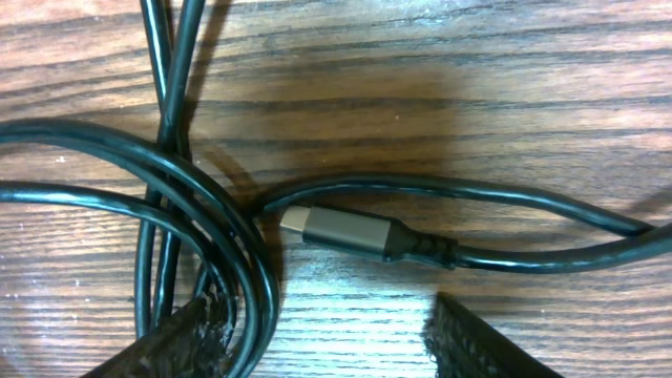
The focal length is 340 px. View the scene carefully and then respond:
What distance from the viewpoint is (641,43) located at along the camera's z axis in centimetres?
7.2

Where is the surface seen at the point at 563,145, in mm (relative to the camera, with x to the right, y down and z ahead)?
(54, -10, 80)

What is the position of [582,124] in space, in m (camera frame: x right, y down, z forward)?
(0.057, -0.014, 0.078)

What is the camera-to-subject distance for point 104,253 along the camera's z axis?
10.5 cm

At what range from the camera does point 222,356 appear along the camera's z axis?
0.089 metres

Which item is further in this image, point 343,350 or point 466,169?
point 343,350

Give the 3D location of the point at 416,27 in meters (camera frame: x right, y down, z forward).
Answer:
(0.019, -0.036, 0.076)

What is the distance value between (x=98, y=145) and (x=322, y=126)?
0.055 meters

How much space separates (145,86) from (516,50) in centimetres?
9.0

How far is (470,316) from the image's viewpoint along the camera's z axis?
78 millimetres

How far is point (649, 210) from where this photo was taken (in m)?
0.082

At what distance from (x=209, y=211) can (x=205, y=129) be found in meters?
0.022

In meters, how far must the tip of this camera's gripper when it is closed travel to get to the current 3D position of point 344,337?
0.014

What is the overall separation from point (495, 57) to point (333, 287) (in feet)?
0.236

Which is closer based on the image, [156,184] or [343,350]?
[156,184]

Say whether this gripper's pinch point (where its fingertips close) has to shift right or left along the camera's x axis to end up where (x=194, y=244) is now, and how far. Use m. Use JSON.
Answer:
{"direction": "left", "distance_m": 0.037}

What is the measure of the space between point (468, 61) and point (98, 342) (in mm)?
144

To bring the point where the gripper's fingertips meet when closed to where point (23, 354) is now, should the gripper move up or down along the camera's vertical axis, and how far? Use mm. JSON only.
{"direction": "down", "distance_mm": 25}

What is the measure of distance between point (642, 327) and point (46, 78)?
173 millimetres

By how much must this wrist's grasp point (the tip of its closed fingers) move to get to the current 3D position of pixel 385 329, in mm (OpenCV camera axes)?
(16, 7, 6)

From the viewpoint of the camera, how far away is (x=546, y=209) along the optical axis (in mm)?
84

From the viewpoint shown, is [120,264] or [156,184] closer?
[156,184]

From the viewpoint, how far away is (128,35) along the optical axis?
84mm

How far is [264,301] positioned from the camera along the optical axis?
9.5 cm

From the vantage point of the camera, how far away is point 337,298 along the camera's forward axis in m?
0.100
